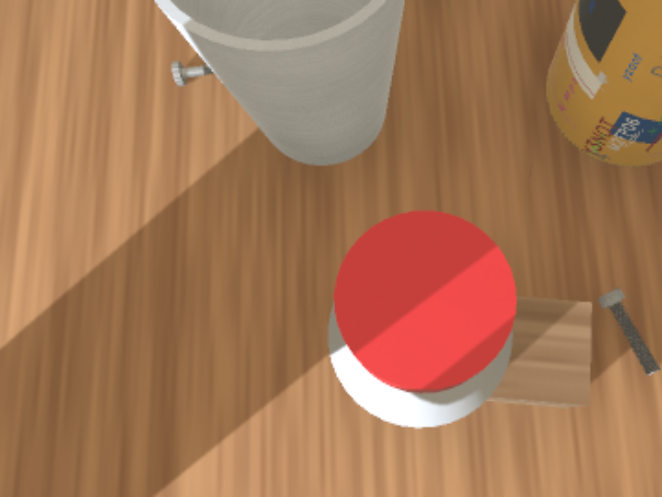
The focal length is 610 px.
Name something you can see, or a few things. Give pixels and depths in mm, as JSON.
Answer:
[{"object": "bottle", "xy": [422, 319], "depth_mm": 97}, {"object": "block", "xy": [548, 354], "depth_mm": 188}, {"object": "bolt", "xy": [629, 330], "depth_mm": 212}]

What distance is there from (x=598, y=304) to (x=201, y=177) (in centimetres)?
16.6

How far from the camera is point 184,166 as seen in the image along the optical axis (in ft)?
0.85

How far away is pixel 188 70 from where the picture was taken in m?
0.26

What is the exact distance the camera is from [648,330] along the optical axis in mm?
217

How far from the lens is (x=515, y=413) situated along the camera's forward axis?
215 millimetres

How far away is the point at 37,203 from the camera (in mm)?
262

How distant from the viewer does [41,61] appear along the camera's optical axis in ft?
0.92

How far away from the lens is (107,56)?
278 mm

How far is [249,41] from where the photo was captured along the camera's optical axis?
0.16 meters

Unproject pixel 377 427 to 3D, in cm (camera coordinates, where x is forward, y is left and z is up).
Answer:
(22.1, -1.8, -6.6)

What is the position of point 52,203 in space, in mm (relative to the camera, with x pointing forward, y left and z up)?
(262, 108, 17)
